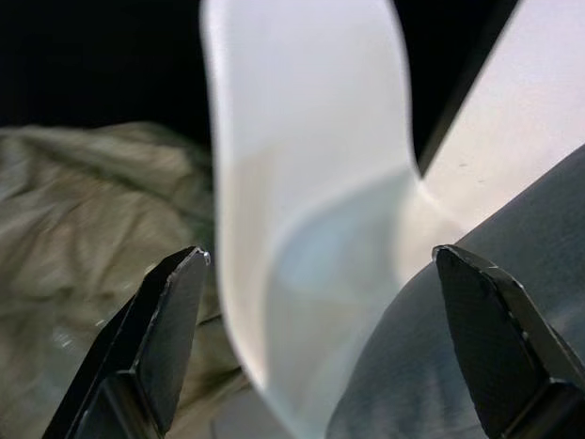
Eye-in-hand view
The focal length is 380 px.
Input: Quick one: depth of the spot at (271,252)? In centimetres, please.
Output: 43.9 cm
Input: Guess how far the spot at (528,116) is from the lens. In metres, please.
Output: 0.678 m
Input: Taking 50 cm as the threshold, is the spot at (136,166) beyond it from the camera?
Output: Nope
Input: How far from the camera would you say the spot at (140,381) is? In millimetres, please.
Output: 69 mm
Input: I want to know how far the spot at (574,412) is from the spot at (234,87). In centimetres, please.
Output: 31.4 cm
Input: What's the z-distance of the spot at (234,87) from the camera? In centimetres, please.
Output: 32.7 cm
